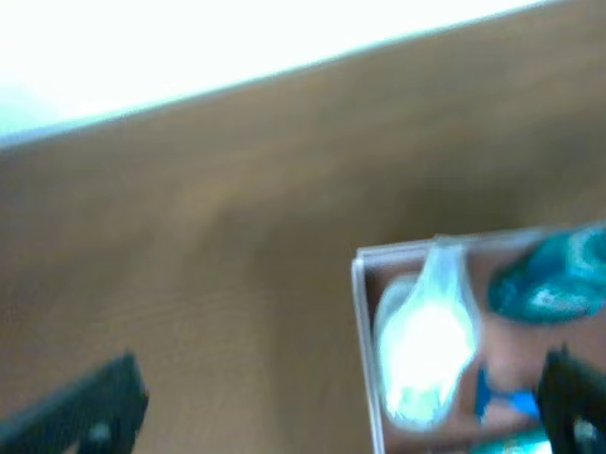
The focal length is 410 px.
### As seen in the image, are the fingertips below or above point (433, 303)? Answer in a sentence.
The fingertips appear below point (433, 303) in the image.

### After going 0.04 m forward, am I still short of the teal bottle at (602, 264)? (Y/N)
Y

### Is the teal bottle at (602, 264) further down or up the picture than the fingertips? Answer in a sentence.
The teal bottle at (602, 264) is further up in the picture.

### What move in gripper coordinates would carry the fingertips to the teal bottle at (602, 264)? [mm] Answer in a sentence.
In the end effector's frame, the offset from the fingertips to the teal bottle at (602, 264) is 133 mm right, 36 mm down and 109 mm forward.

